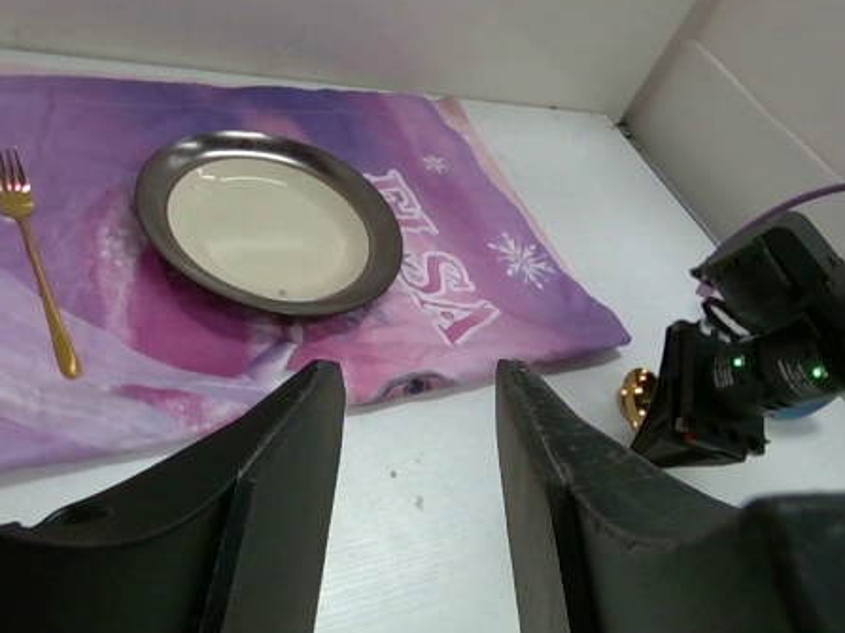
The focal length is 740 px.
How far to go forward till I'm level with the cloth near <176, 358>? 8.1in
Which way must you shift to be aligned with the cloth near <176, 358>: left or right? Left
